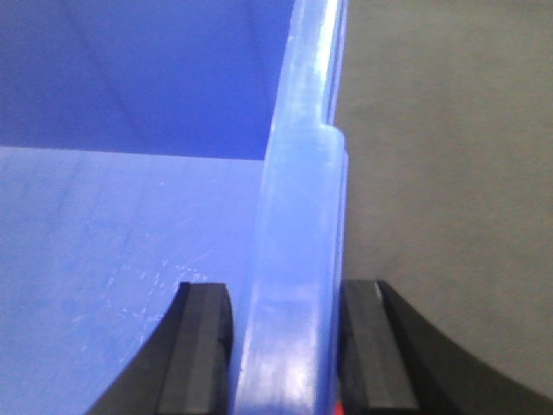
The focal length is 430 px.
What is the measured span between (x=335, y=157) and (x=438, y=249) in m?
0.43

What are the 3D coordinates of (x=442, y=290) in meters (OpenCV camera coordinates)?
(0.180, 0.110, 0.474)

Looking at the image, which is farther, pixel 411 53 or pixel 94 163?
pixel 411 53

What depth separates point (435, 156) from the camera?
0.60m

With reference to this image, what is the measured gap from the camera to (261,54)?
0.24 metres

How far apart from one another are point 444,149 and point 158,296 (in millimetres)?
473

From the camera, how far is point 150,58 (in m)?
0.25

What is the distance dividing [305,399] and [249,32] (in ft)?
0.62

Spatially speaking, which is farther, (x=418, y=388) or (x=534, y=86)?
(x=534, y=86)

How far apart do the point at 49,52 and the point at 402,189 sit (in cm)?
43.3

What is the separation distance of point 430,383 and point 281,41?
0.20 m

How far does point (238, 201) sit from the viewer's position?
312 millimetres

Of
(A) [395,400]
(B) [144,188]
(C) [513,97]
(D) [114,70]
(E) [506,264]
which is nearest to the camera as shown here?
(A) [395,400]

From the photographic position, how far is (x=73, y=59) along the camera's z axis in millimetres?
256

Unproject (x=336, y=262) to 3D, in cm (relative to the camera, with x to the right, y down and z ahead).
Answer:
(1.5, 1.9, 11.3)

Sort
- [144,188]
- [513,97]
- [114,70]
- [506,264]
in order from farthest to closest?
[513,97] → [506,264] → [144,188] → [114,70]

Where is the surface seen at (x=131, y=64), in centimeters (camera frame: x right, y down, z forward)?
(-8.6, -7.4, 25.4)

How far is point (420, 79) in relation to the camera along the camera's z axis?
702 millimetres

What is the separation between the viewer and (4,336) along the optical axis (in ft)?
0.79

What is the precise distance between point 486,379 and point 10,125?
350 mm

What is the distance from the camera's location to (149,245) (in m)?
0.29

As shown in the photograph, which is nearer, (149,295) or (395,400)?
(395,400)

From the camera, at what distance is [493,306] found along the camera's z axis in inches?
18.13
